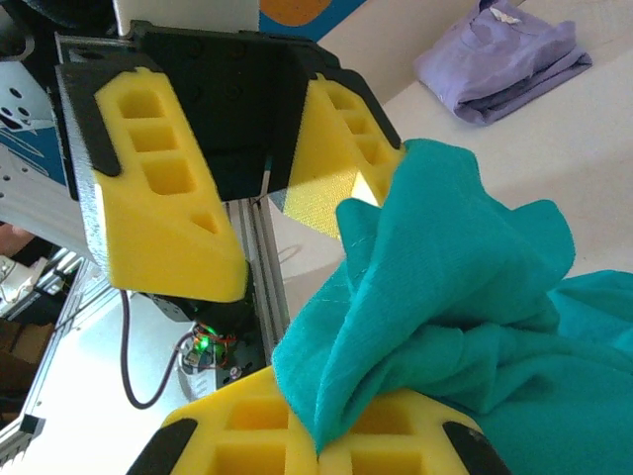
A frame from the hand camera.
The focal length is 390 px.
The surface at (361, 438) and the surface at (123, 60): which one is nearer to the camera? Answer in a sentence. -> Depth-wise, of the surface at (361, 438) and the surface at (123, 60), the nearer is the surface at (361, 438).
Of the surface at (279, 195) and the t-shirt at (475, 297), which sits deeper in the scene? Answer in a sentence. -> Ranking the surface at (279, 195) and the t-shirt at (475, 297) by depth, the farther comes out as the surface at (279, 195).
what is distance of the surface at (290, 19) to the camera
Answer in a sentence. -> Relative to the camera, the surface at (290, 19) sits at a depth of 603 millimeters.
Which has the larger distance to the camera, the surface at (601, 109) or the surface at (558, 447)? Answer in a sentence. -> Of the surface at (601, 109) and the surface at (558, 447), the one sitting further away is the surface at (601, 109).
what's the real distance the surface at (123, 60) to the t-shirt at (475, 297)
Answer in a sentence. -> A straight line from the surface at (123, 60) to the t-shirt at (475, 297) would be 111 millimeters long.
Range to the surface at (556, 92)? Answer in a sentence. -> The estimated depth of the surface at (556, 92) from the camera is 434 millimeters.
